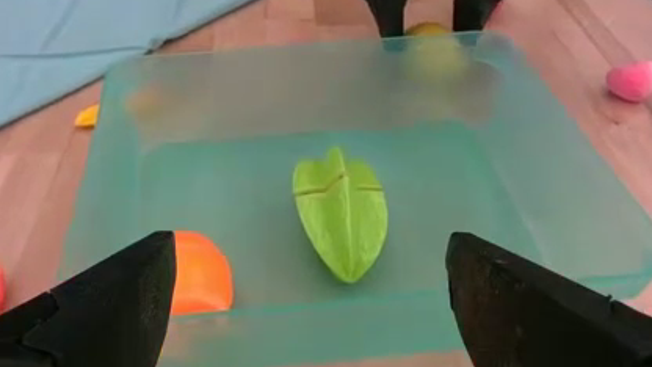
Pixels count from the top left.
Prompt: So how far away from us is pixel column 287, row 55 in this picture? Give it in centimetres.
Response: 32.2 centimetres, roughly.

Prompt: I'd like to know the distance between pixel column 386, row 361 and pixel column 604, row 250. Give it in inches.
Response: ~4.6 inches

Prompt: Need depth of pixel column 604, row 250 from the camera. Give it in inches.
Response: Close to 10.3 inches.

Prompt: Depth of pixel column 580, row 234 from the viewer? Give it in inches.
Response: Roughly 10.9 inches from the viewpoint.

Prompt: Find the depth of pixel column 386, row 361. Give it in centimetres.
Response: The camera is 25.1 centimetres from pixel column 386, row 361.

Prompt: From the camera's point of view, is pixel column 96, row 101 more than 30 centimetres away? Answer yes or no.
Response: Yes

